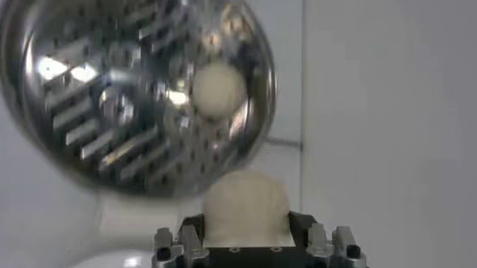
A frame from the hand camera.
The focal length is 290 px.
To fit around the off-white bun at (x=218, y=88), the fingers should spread 2.9 inches.
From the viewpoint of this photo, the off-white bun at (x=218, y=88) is 15.0 inches away.
